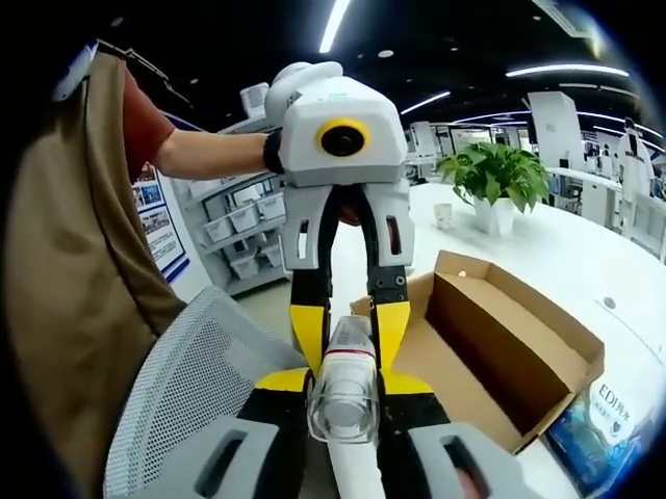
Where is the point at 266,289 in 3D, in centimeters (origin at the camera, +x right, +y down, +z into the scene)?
(-86.7, 23.5, 240.8)

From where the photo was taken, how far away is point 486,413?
184 mm

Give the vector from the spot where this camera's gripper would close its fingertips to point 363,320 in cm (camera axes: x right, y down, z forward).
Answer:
(0.3, -2.0, 2.1)

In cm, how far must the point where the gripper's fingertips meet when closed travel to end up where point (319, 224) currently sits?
9.1

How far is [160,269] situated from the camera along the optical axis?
1.310m

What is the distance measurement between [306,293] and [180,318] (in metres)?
0.200

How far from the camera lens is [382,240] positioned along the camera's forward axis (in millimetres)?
136

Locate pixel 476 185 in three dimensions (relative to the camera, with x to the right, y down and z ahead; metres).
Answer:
(0.393, -0.247, 0.528)

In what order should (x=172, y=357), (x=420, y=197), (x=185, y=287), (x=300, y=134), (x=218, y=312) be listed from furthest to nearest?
(x=185, y=287) > (x=420, y=197) > (x=218, y=312) > (x=172, y=357) > (x=300, y=134)

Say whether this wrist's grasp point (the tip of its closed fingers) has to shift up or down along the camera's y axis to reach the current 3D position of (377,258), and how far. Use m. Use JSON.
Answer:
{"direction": "up", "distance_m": 0.062}

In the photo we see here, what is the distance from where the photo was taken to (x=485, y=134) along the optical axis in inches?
167.90

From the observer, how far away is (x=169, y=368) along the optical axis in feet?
0.533

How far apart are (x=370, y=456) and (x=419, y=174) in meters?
5.909

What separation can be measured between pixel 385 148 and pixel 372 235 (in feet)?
0.192

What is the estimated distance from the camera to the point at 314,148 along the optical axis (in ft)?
0.349

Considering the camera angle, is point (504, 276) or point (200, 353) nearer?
point (200, 353)

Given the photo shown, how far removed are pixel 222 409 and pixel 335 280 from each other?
45.1 centimetres

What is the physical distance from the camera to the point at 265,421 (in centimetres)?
5.9

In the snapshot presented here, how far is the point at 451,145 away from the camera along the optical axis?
5.020 m

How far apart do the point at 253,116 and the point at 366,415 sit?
2487 mm

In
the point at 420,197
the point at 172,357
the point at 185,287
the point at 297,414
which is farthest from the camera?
the point at 185,287

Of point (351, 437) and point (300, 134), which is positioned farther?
point (300, 134)

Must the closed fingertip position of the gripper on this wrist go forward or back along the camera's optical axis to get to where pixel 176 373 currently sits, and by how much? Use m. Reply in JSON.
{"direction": "forward", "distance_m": 0.039}

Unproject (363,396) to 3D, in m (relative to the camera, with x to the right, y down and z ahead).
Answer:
(0.009, 0.055, 0.083)

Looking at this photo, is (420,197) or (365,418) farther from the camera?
(420,197)

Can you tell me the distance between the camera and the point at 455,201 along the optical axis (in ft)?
3.375

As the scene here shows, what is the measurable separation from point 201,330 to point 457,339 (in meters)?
0.371
